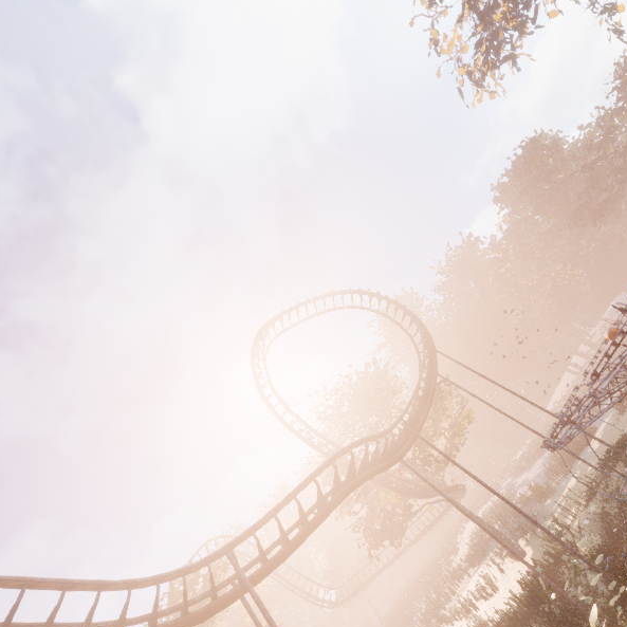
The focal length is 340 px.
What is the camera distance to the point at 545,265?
65.9 m

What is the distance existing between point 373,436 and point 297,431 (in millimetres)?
10469

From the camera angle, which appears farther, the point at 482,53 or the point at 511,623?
the point at 482,53

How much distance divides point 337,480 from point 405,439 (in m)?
6.32

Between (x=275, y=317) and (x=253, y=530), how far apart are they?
18.7 meters

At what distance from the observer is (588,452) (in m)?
28.0

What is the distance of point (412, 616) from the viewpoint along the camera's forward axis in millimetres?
37521

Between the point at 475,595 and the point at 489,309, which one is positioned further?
the point at 489,309

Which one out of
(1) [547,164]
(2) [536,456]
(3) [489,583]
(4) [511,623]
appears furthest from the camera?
(1) [547,164]

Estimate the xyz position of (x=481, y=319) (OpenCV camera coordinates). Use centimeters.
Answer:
(3241, 124, 6475)

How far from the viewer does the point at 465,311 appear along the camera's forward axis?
72.1m

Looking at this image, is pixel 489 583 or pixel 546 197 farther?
pixel 546 197

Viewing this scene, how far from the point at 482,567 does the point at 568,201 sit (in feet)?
192

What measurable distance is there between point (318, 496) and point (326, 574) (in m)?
52.3

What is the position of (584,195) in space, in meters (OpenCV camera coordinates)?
(40.99, -17.90, 50.63)

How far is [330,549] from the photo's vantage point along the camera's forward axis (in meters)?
54.8

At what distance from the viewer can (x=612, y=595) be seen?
11726mm

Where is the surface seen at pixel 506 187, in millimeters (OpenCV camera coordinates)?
(44421, -28821, 76916)

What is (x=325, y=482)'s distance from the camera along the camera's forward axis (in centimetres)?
3168

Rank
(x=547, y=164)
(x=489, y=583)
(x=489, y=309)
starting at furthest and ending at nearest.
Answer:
(x=489, y=309), (x=547, y=164), (x=489, y=583)

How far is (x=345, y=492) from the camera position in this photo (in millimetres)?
13314

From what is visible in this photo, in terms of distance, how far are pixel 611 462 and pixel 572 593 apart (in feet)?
24.3

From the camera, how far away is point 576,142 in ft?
192
